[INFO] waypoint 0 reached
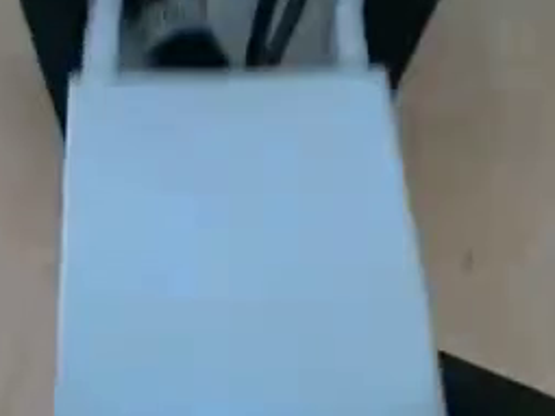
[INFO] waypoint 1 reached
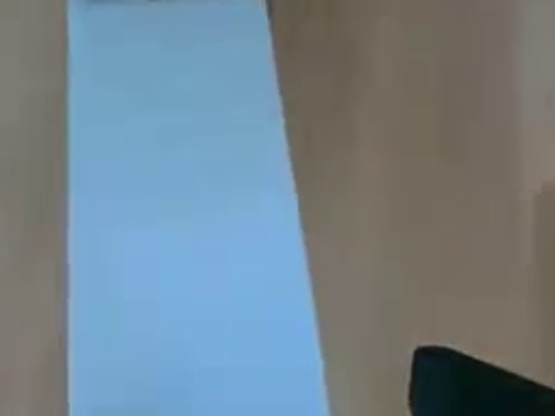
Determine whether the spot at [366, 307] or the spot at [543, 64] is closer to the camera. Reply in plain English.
Closer: the spot at [366, 307]
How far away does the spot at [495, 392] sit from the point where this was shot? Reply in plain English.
Around 3.7 in.
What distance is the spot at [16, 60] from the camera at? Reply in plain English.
It's 9.2 in away.
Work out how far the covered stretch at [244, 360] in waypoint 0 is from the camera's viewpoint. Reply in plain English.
Looks like 3.5 in.
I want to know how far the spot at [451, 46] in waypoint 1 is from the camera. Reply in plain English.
The spot at [451, 46] in waypoint 1 sits about 10.2 in away.
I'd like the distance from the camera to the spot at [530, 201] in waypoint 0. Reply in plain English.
The spot at [530, 201] in waypoint 0 sits about 6.8 in away.
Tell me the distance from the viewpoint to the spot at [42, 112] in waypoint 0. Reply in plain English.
About 6.6 in.
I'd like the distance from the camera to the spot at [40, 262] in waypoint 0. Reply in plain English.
5.8 in, roughly.
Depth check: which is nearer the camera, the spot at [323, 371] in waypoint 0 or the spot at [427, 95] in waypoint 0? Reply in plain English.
The spot at [323, 371] in waypoint 0 is closer.
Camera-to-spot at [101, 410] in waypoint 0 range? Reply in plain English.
Approximately 3.2 in.
